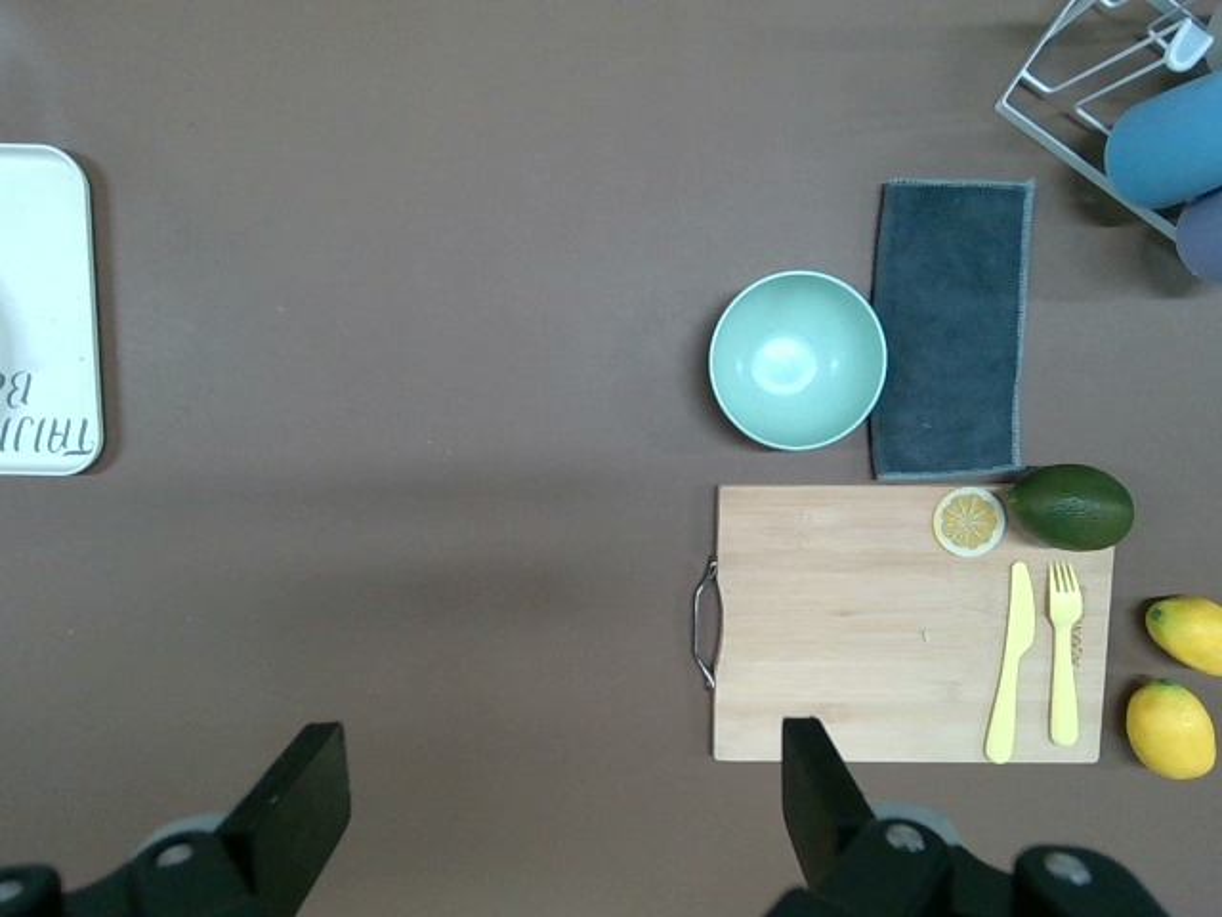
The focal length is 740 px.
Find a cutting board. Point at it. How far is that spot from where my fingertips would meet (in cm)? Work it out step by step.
Where the fingertips would meet: pixel (566, 730), depth ≈ 16.4 cm
Cutting board: pixel (863, 629), depth ≈ 61.4 cm
Ahead = object depth − fingertip depth = 61.4 − 16.4 = 45.0 cm
Right of the fingertips ≈ 21.8 cm
Down from the fingertips ≈ 8.0 cm
Total distance = √(ahead² + right² + down²) = √(45.0² + 21.8² + 8.0²) = 50.6 cm
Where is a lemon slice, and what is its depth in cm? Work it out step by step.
Pixel: (969, 516)
Opposite edges: (934, 522), (1003, 522)
Size in the image = 1003 − 934 = 69 px
True size ≈ 5.6 cm
Depth = focal length × true size / size in the image = 740 × 5.6 / 69 = 60.1 cm
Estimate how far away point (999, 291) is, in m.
0.594
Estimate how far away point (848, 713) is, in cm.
62.1
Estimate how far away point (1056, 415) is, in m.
0.606
